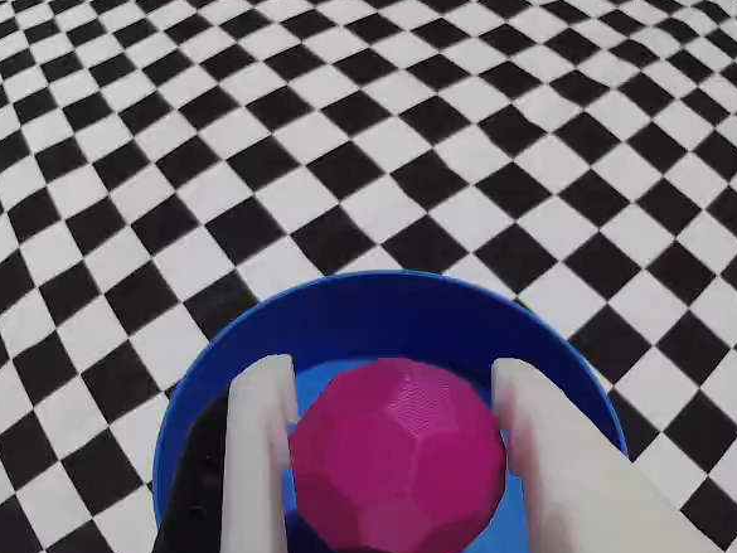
what is distance between point (664, 334) and the pink ball at (397, 457)
Measure in cm.
Answer:
The distance is about 13.0 centimeters.
Estimate, in the real 3D scene, the distance from the box at (391, 300) to point (694, 9). Measure in cm.
Answer:
Around 24.9 centimeters.
Looking at this photo, is the box at (391, 300) or the pink ball at (397, 457) farther from where the picture was taken?
Answer:
I think the box.
Of point (664, 334) and point (694, 9), which is a longer way from the camera?
Answer:
Point (694, 9), it's more distant.
Give me the depth of point (95, 107). Measure in cm.
Answer:
Roughly 25.2 centimeters from the viewpoint.
